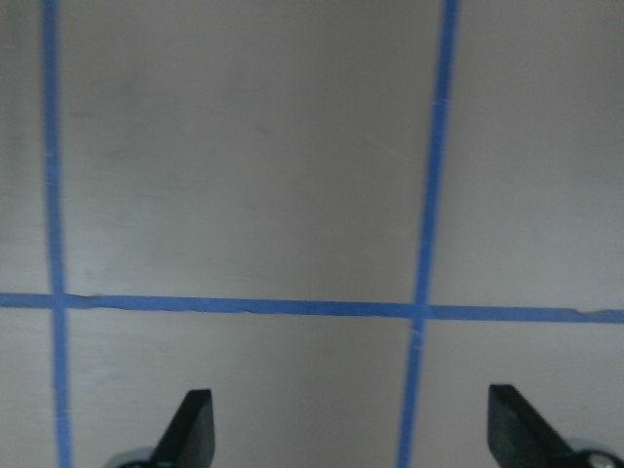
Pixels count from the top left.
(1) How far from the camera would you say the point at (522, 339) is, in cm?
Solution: 31.2 cm
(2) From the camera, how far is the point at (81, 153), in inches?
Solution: 11.1 in
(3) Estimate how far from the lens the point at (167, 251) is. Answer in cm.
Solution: 29.5 cm
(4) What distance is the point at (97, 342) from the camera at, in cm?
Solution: 30.5 cm
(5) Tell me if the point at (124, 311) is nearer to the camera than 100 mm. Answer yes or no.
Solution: no
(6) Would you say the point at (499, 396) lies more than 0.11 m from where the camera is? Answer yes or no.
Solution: yes
